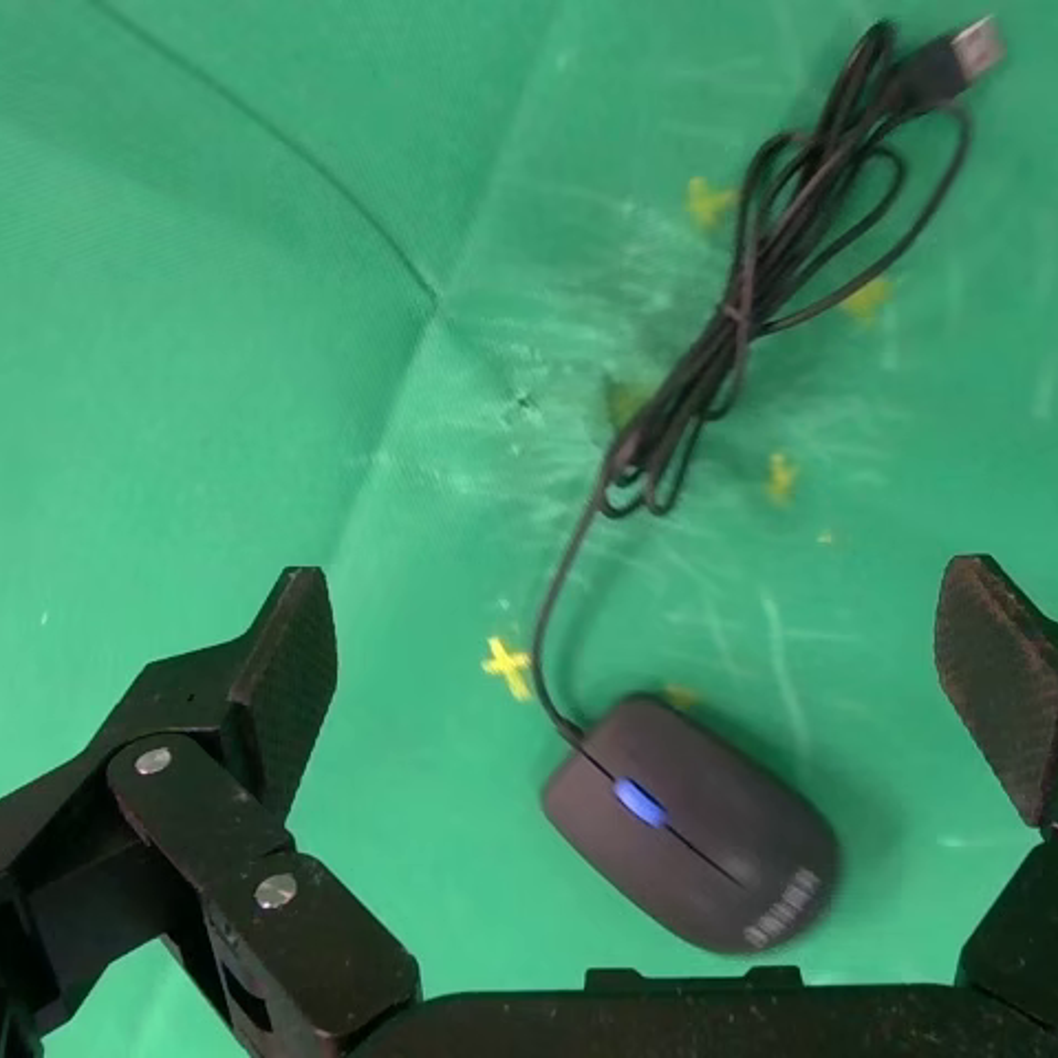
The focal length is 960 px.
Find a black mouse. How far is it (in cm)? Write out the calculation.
Pixel: (691, 821)
Opposite edges: (641, 907), (748, 757)
Apparent size = sqrt((748 - 641)^2 + (907 - 757)^2) = 184 px
Actual size ≈ 6.1 cm
Depth = focal length * actual size / apparent size = 960 * 6.1 / 184 = 31.8 cm
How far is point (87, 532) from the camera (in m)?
0.256
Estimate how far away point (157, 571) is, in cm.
26.3
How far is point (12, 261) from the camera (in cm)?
23.5
